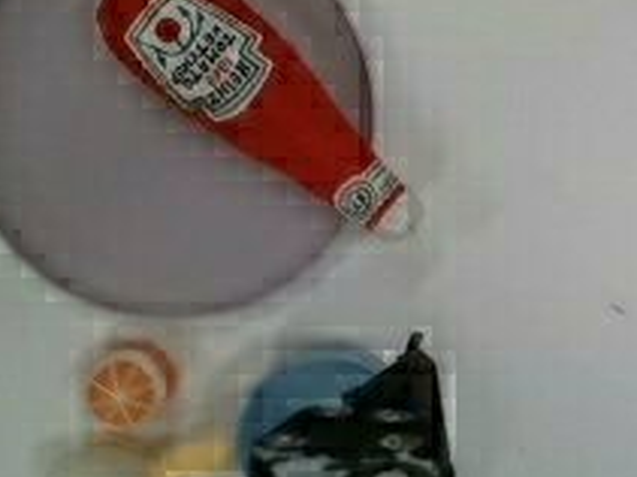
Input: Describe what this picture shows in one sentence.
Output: A red Heinz ketchup bottle lies across a round grayish plate on a pale surface, with an orange-slice item, a blue round object, a black patterned item and something yellow below it.
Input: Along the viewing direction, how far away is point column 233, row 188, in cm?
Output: 55.8 cm
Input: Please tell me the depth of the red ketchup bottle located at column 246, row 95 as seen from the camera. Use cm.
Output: 50.2 cm
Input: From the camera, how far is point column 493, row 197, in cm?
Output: 56.0 cm
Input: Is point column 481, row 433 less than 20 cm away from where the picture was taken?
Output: No
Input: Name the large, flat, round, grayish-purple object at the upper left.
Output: A plate
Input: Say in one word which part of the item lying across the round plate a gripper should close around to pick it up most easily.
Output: Neck
